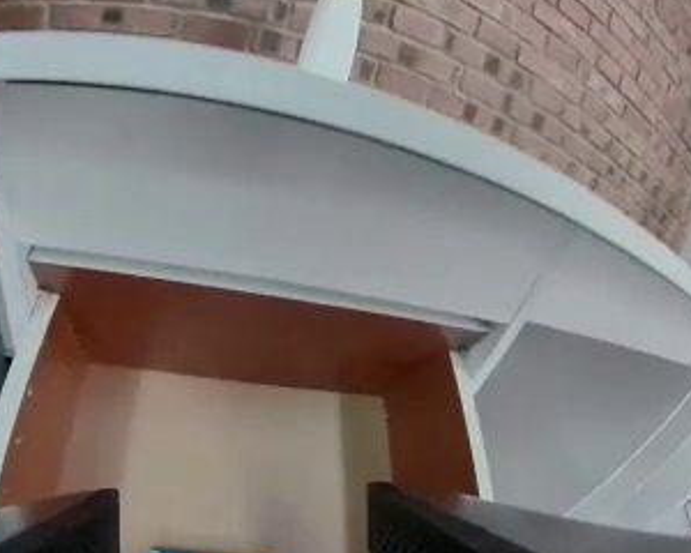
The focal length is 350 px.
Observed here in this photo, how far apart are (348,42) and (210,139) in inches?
17.72

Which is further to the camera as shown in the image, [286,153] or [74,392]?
[74,392]

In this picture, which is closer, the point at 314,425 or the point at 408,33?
the point at 314,425

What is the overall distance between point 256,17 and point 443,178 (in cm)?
59.7

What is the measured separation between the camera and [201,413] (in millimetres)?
253

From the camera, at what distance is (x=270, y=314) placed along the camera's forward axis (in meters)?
0.20

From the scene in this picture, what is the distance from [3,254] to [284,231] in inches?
5.84

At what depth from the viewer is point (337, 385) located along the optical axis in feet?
1.00

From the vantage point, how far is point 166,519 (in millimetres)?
194

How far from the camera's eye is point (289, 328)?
21.7 cm

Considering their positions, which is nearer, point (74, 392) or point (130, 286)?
point (130, 286)

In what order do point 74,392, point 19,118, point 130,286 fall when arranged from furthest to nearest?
point 74,392, point 130,286, point 19,118

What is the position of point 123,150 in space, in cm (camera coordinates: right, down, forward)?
(-8.7, -5.4, 12.0)

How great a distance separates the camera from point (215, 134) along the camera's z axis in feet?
0.42

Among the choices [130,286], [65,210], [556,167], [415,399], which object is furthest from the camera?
[556,167]

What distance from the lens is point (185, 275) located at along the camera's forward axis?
0.17m

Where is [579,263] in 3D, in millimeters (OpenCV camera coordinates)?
(155, -11, 223)

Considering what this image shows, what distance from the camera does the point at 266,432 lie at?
0.27 m

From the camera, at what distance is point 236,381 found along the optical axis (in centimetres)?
28.3

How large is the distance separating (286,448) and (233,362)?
88mm

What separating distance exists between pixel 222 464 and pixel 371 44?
72.8 centimetres

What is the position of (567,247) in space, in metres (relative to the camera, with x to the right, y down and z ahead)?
(0.138, -0.020, 0.210)

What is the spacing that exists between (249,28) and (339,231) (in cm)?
59.0
